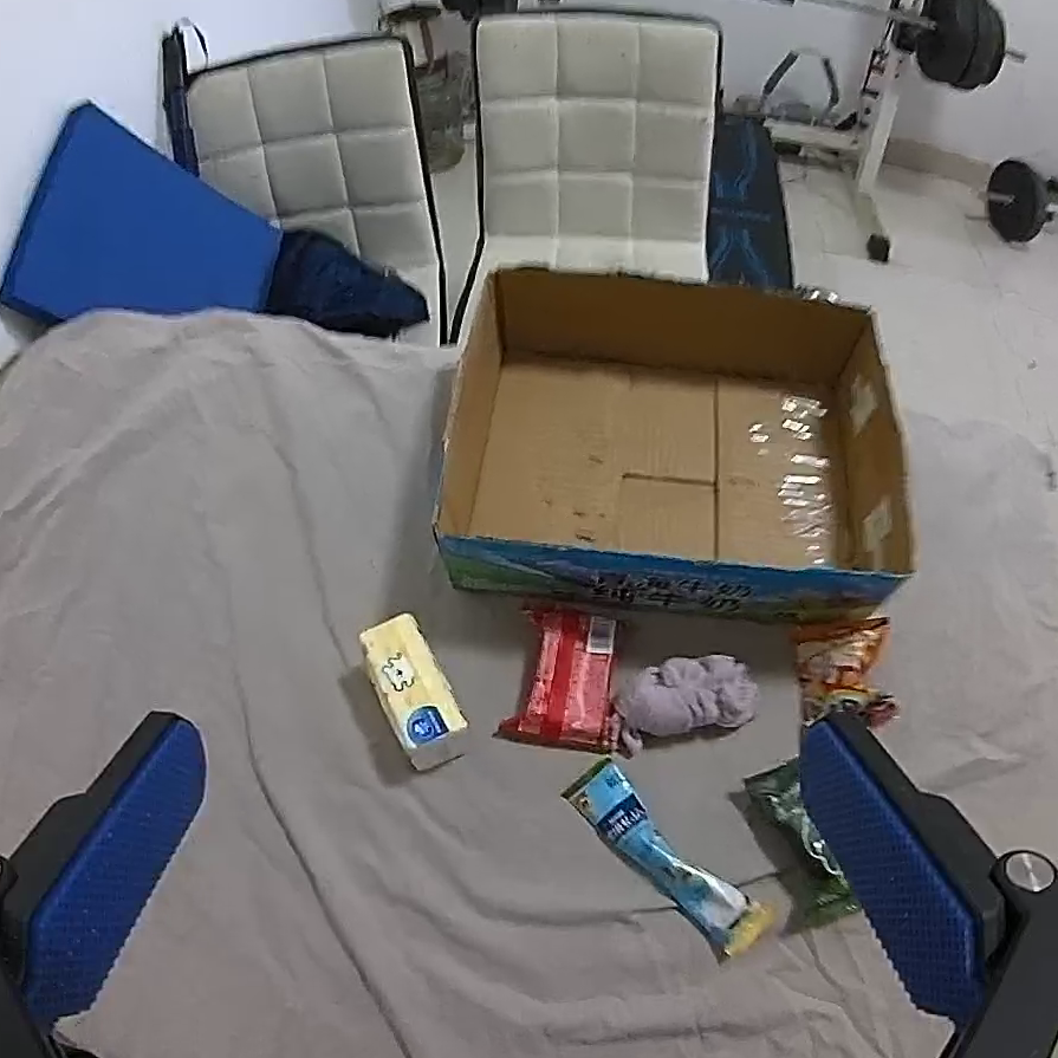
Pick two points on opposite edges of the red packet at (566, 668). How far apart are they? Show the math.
Physical size ~ 9.5 cm
Endpoints: (557, 746), (573, 610)
Size in pixels = sqrt((573 - 557)**2 + (746 - 610)**2) = 137 px
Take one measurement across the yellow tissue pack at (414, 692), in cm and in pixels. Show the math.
Physical size ~ 4.5 cm
Endpoints: (381, 708), (446, 677)
Size in pixels = sqrt((446 - 381)**2 + (708 - 677)**2) = 72 px
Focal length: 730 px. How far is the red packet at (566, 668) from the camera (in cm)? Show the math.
Depth = focal length * physical size / size in pixels = 730 * 9.5 / 137 = 50.6 cm
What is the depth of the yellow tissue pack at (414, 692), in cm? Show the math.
Depth = focal length * physical size / size in pixels = 730 * 4.5 / 72 = 45.6 cm
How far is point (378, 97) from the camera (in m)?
0.943
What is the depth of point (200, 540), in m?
0.563
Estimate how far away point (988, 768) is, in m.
0.434
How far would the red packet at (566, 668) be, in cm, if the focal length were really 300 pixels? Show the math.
Depth = focal length * physical size / size in pixels = 300 * 9.5 / 137 = 20.8 cm
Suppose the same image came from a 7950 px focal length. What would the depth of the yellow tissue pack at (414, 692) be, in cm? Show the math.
Depth = focal length * physical size / size in pixels = 7950 * 4.5 / 72 = 496.9 cm
